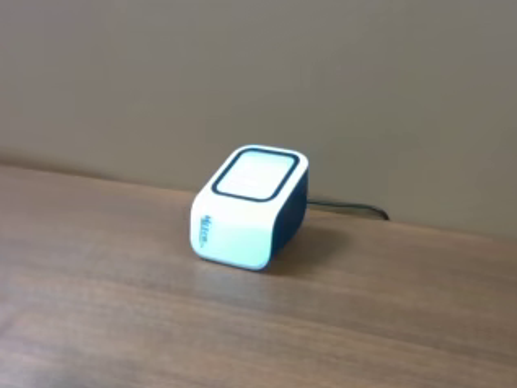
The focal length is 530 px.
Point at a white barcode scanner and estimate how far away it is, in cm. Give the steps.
Position in the image: (250, 202)
Edges: (197, 195), (304, 216)
Size in the image = √((304 - 197)² + (216 - 195)²) = 109 px
True size ≈ 11.1 cm
Depth = focal length × true size / size in the image = 530 × 11.1 / 109 = 54.0 cm
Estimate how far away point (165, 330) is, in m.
0.422
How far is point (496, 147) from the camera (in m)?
0.564
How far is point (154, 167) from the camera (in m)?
0.694
